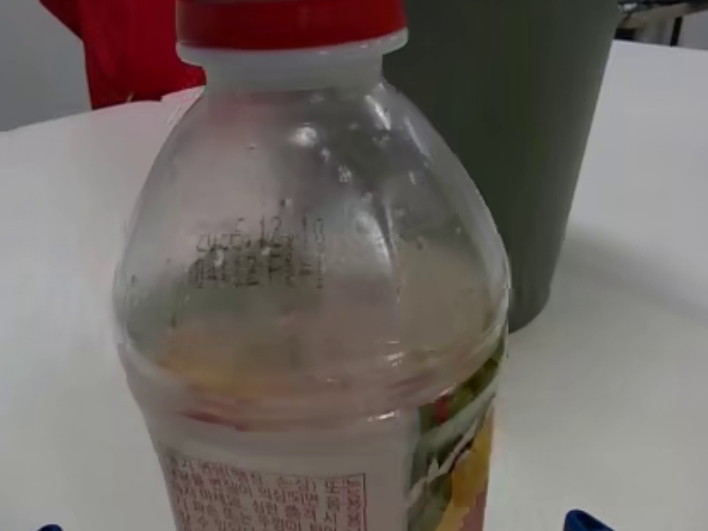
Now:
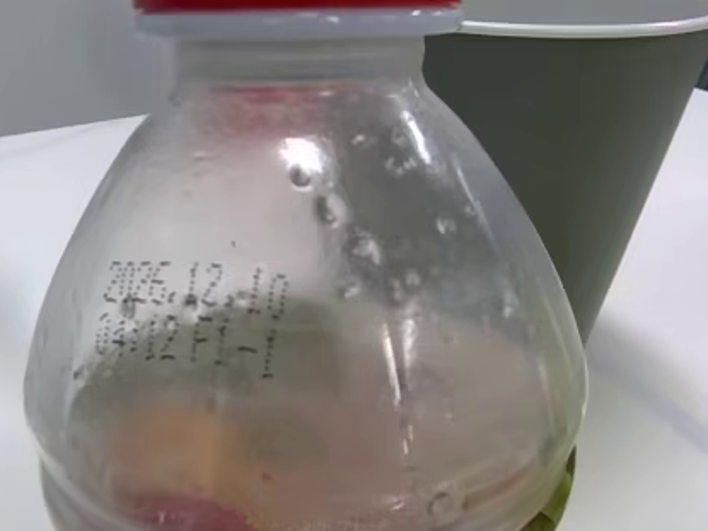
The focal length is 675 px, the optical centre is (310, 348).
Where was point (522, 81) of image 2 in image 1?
out of view
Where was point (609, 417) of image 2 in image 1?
[601, 312]
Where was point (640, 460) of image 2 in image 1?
[645, 345]
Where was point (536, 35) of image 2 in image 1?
out of view
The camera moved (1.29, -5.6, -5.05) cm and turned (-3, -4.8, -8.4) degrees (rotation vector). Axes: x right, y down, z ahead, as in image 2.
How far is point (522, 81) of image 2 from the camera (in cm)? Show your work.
In image 1: out of view, so can't triangulate
Depth by eye ~ 25.8 cm
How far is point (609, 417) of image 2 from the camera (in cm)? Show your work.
In image 1: (601, 312)
Lens distortion: small
Without the rotation = (601, 312) rotated by (3, 4.8, 8.4) degrees = (676, 323)
Shift in y = 323 - 417 = -94 px
Pixels from centre = 323 - 348 = -25 px
Depth = (focal length * move down - pixels from centre * move ahead) / shift = (675 * (-5.6) - (-25) * (-5.05)) / (-94) = (-3780 - 126.25) / (-94) = -3906.25 / (-94) = 41.6 cm
